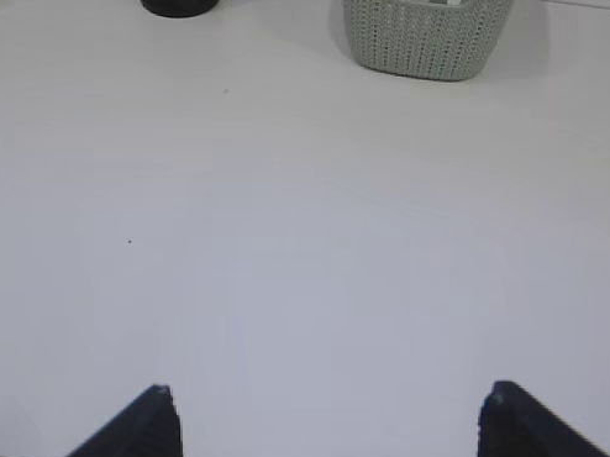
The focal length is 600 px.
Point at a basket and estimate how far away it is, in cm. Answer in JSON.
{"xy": [426, 35], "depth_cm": 50.6}
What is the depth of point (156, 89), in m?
0.525
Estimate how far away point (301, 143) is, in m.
0.490
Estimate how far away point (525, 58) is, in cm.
57.6
